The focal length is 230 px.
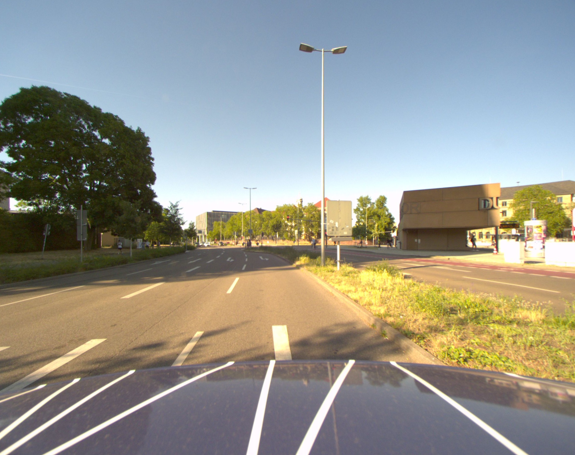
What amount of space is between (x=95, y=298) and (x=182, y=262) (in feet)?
42.8

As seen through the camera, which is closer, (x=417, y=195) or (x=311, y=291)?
(x=311, y=291)

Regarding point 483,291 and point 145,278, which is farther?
point 145,278

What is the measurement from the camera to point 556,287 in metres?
8.36

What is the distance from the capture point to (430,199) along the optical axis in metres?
29.6

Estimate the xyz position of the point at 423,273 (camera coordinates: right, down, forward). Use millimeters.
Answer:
(6646, 2295, 11885)

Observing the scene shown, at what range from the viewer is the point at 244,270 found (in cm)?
1315

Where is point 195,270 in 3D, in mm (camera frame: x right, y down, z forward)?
(-5632, 2640, 13781)

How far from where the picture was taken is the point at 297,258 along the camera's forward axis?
15790mm

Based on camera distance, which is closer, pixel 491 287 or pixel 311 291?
pixel 311 291

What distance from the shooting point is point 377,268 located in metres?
9.70

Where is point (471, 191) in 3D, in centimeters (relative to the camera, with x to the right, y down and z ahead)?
(2053, -393, 2809)

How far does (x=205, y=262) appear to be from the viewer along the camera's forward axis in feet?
62.7

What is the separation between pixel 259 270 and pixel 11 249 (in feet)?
108

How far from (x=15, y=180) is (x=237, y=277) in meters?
9.78

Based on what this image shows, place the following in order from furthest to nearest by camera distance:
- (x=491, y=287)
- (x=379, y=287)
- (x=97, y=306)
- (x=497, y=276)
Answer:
(x=497, y=276)
(x=491, y=287)
(x=379, y=287)
(x=97, y=306)

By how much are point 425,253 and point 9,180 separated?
32856 millimetres

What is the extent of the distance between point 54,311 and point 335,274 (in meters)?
9.61

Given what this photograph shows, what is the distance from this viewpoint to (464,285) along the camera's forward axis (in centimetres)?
899

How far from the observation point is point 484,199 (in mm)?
27583

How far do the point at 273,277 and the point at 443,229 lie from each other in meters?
29.9

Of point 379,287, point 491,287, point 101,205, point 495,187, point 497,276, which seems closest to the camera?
point 379,287

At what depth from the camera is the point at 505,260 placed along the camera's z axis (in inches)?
623
